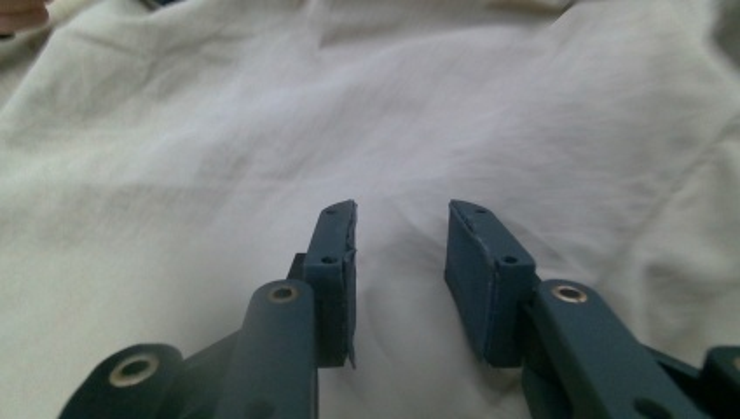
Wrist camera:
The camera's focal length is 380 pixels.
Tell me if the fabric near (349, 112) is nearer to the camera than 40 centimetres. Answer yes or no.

yes

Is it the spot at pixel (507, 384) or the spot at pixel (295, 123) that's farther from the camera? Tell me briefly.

Farther: the spot at pixel (295, 123)

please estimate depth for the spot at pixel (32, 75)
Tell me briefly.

21.9 centimetres, roughly.

